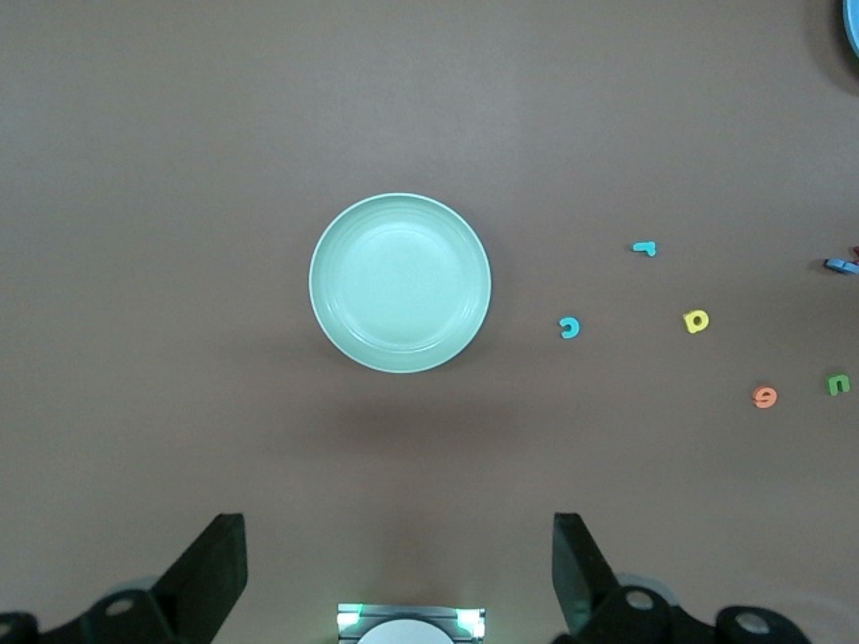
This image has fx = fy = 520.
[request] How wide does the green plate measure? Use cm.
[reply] 19.9 cm
